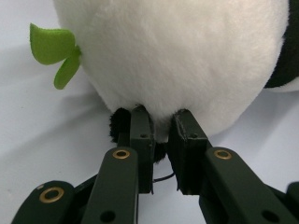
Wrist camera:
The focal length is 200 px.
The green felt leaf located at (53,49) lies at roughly 8.4 cm from the camera.
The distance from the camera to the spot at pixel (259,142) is 19.4 cm.
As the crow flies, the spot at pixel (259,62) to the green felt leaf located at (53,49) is 11.0 cm.
